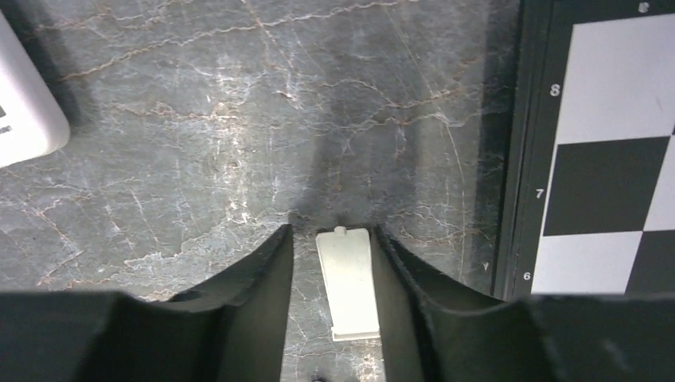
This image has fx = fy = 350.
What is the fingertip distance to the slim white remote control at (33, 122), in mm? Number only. 114
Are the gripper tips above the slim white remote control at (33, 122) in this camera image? no
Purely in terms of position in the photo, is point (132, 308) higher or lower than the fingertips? lower
